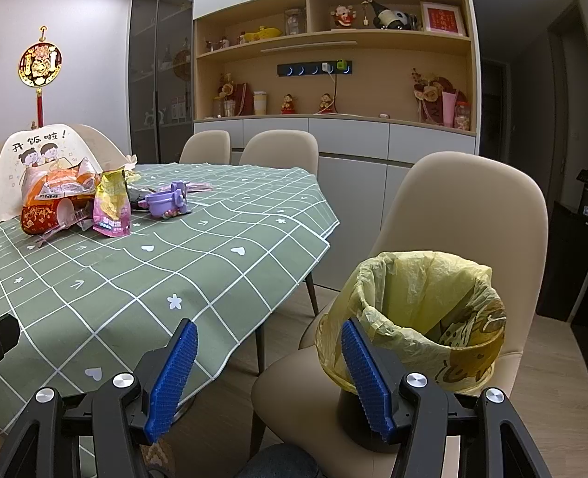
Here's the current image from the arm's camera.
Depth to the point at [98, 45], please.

Approx. 153.0 centimeters

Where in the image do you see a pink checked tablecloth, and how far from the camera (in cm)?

Pink checked tablecloth not found

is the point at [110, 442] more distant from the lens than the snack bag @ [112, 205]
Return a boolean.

False

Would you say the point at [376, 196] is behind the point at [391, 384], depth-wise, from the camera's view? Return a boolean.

True

